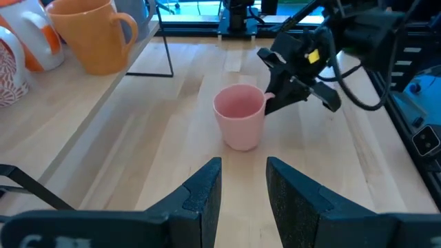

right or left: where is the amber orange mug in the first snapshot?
Left
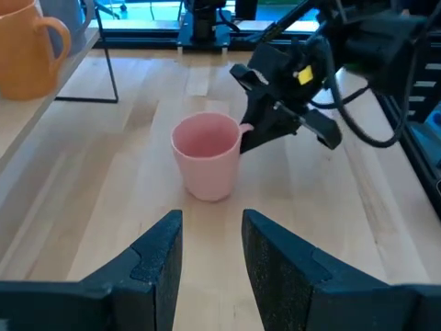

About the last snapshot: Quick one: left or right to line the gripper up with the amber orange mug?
Left
